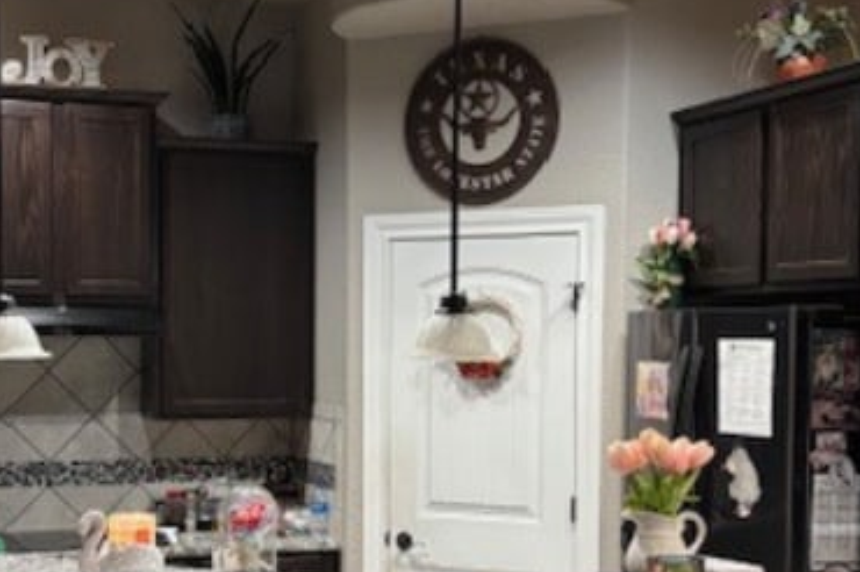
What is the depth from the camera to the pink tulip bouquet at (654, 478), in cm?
276.4
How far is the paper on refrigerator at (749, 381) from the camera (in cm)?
403.9
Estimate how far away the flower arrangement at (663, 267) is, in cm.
464.8
